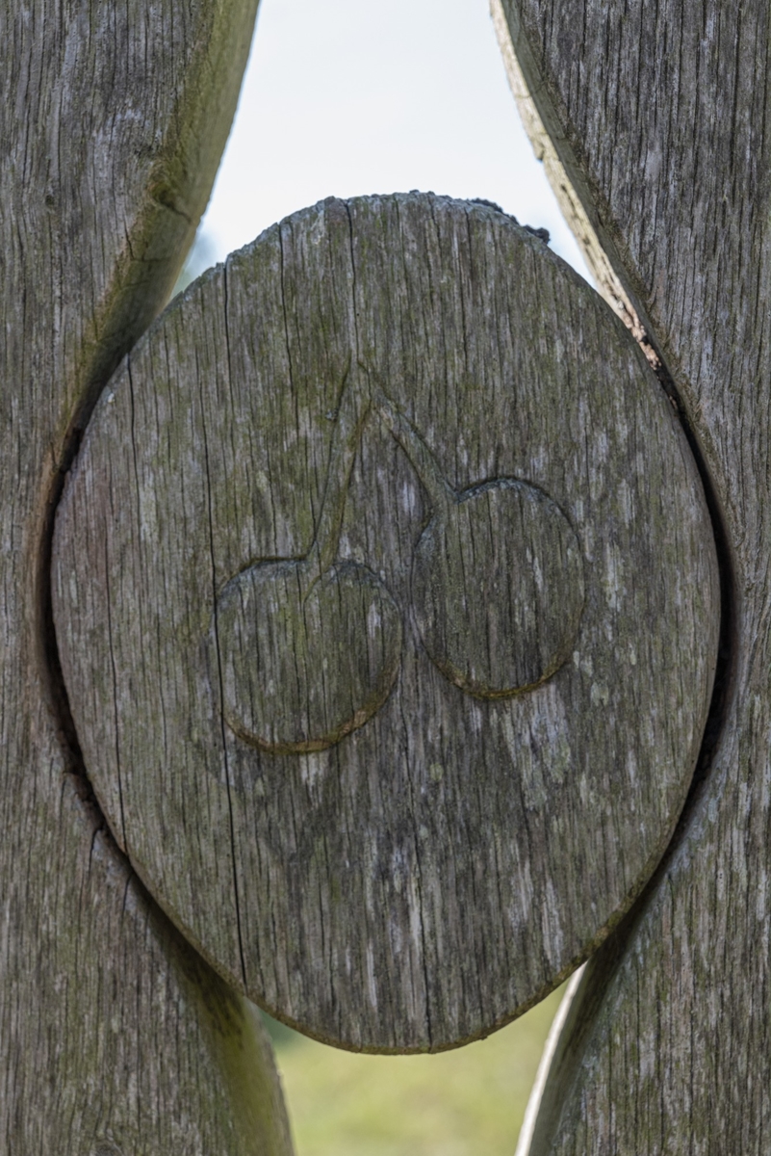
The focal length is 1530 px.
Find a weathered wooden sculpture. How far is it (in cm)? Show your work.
Location: (388, 617)
Edge pixels: (376, 201), (399, 1045)
Size in the image = sqrt((399 - 376)**2 + (1045 - 201)**2) = 844 px
Physical size ~ 24.5 cm
Depth = focal length * physical size / size in the image = 1530 * 24.5 / 844 = 44.4 cm
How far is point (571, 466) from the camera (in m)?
0.446
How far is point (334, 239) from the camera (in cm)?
44.8
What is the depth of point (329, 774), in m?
0.442
